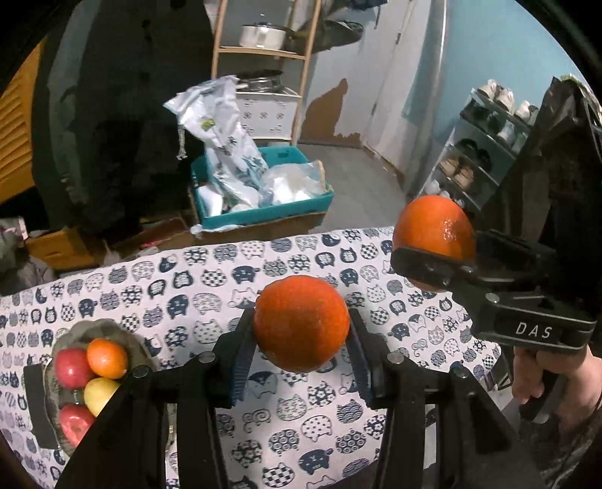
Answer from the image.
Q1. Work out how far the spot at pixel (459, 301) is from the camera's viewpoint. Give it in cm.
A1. 9.5cm

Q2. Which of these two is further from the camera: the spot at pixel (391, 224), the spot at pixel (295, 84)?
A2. The spot at pixel (391, 224)

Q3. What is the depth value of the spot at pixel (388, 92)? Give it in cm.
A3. 139.1cm

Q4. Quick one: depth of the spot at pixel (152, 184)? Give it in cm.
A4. 50.9cm

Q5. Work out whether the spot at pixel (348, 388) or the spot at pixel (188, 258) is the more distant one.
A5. The spot at pixel (188, 258)

